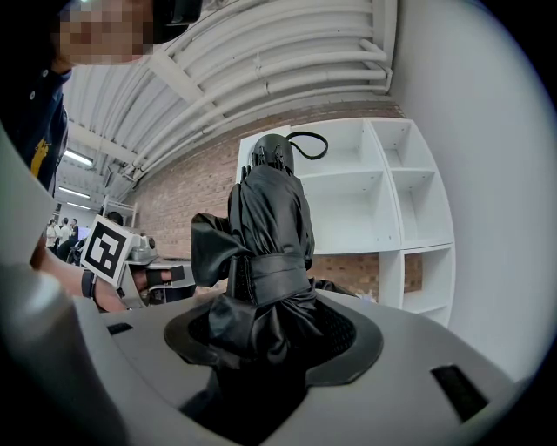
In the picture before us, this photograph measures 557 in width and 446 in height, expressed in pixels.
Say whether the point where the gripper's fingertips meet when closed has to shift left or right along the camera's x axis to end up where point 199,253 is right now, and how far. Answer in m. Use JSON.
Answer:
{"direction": "left", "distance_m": 0.051}

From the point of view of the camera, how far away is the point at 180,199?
4.164ft

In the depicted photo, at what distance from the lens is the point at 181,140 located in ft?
3.949

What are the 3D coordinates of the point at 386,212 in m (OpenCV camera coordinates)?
(0.463, -0.048, 0.459)

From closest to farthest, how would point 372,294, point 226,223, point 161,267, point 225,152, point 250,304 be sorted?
point 250,304
point 226,223
point 161,267
point 372,294
point 225,152

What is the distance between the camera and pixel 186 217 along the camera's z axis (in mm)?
1179

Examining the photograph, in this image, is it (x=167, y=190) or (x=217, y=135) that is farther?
(x=167, y=190)

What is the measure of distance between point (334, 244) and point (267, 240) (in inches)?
26.71

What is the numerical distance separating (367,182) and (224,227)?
0.687 meters

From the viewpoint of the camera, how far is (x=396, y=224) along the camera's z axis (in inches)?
15.75

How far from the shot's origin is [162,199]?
143.3 cm

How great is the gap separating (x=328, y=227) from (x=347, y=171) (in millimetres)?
319

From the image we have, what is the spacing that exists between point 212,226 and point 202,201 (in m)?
1.246

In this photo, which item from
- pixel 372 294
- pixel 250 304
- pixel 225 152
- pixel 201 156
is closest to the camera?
pixel 250 304

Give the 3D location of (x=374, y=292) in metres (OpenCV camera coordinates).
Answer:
(0.567, 0.392, 0.609)

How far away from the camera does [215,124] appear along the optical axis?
109.4 cm

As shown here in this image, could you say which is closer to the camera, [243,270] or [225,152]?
[243,270]

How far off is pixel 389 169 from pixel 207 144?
5.558 ft

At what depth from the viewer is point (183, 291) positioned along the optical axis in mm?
163

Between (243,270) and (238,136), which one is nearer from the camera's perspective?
(243,270)

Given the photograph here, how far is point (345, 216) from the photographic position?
0.678 meters

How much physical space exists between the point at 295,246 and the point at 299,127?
28.89 inches

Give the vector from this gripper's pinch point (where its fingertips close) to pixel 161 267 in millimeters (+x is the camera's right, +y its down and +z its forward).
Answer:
(-134, 0, 21)

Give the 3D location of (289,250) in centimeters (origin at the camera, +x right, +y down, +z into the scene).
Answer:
(0.9, 1.7, 8.6)

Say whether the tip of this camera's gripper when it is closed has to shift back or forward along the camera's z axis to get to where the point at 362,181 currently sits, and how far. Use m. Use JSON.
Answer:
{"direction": "forward", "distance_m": 0.435}

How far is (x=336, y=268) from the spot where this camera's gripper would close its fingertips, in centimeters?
72.9

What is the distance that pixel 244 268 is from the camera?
0.268 feet
